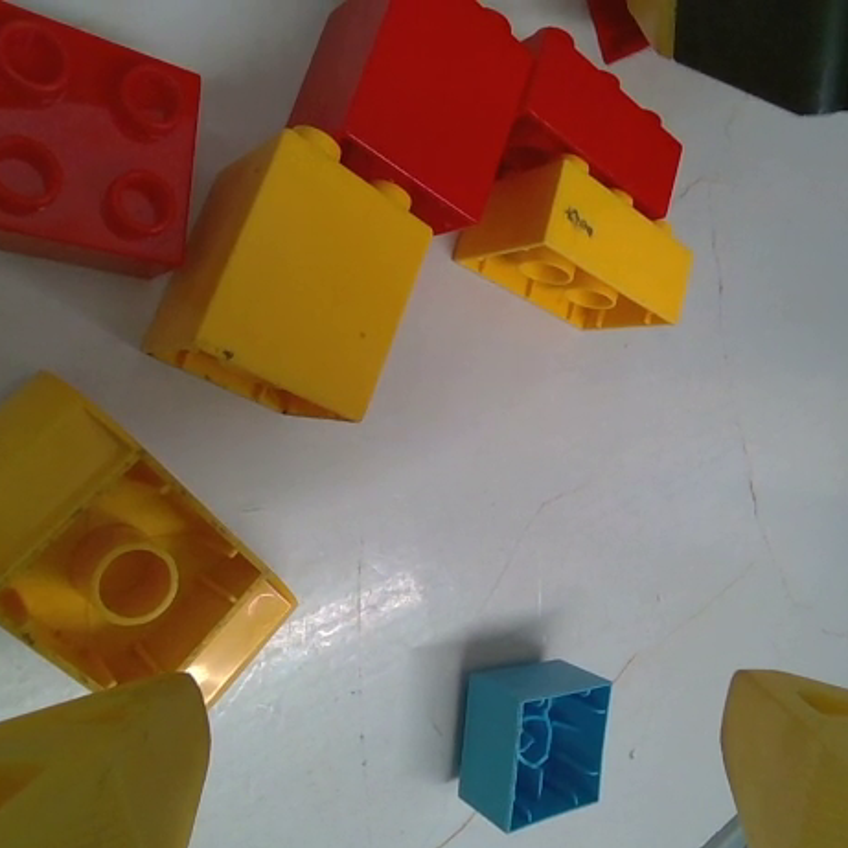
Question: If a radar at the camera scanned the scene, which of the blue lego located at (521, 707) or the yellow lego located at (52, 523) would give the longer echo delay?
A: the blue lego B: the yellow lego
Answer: A

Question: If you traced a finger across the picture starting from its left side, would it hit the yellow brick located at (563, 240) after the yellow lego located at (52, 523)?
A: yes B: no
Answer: A

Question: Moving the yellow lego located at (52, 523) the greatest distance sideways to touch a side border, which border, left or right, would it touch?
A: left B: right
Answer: B

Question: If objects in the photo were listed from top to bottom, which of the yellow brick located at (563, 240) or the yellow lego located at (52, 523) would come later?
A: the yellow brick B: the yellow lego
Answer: B

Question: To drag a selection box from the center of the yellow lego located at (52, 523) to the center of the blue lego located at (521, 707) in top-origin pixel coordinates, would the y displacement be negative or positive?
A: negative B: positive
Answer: B

